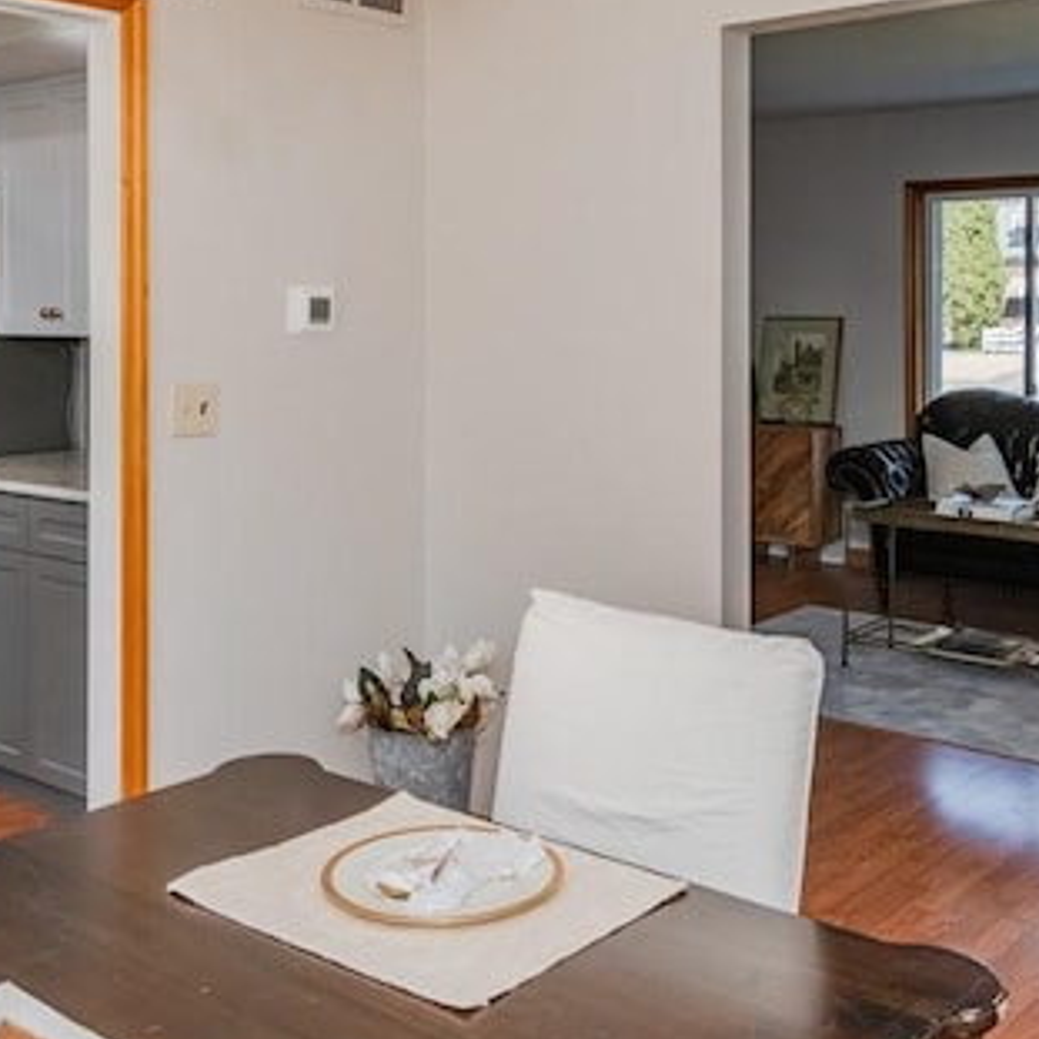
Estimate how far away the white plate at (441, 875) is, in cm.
150.8
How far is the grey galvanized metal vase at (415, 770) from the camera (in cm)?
316.2
